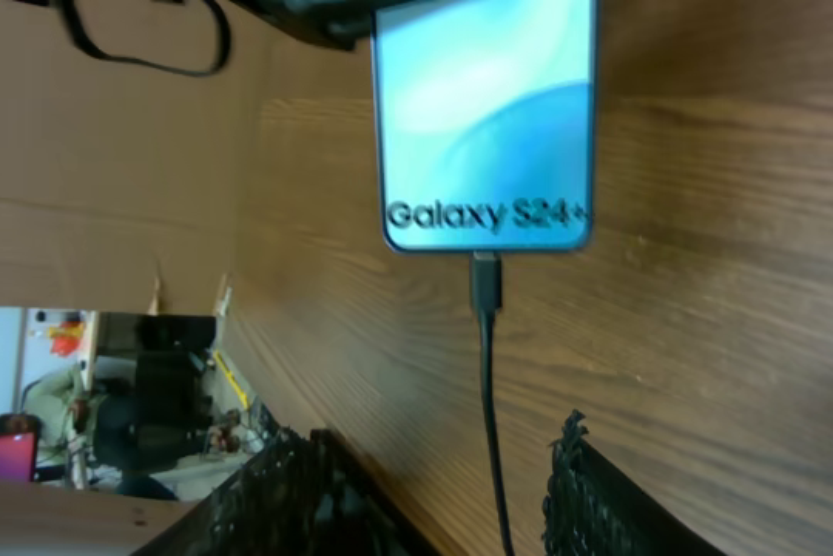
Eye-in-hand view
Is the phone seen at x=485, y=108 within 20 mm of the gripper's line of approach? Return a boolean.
False
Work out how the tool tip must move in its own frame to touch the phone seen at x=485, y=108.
Right 15 mm, up 52 mm, forward 108 mm
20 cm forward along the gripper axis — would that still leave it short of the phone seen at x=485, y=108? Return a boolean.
False
